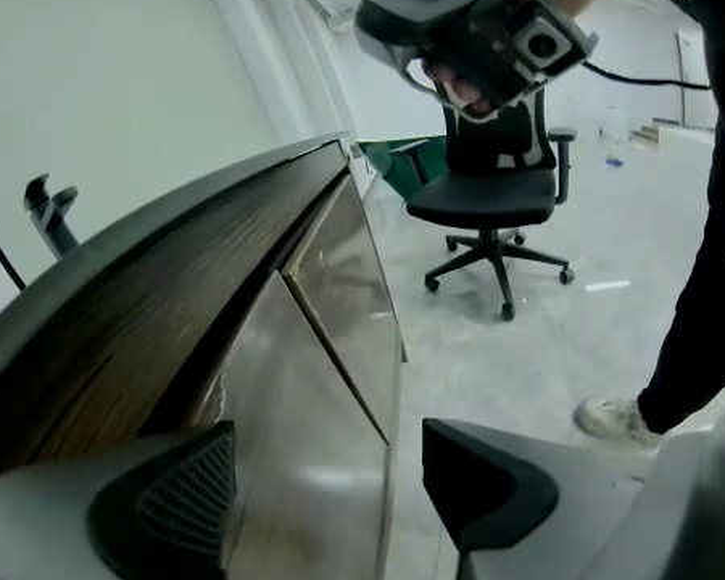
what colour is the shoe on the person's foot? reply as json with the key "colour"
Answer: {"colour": "white"}
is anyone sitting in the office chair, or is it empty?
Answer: it's empty
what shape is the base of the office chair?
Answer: it's star-shaped, with legs spreading out from the middle to the wheels.
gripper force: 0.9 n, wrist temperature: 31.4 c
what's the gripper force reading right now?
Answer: 0.9 n
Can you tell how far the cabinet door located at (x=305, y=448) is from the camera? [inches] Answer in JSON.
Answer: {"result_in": 7.0}
